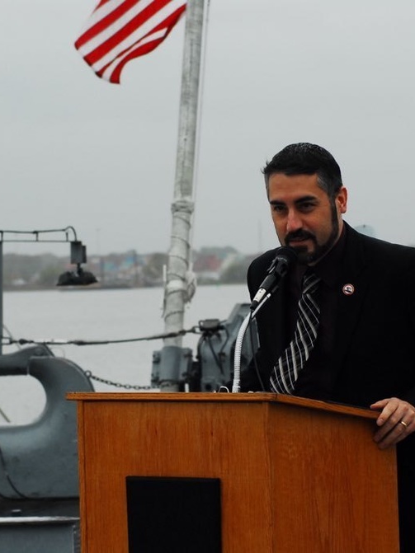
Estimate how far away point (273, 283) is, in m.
5.502
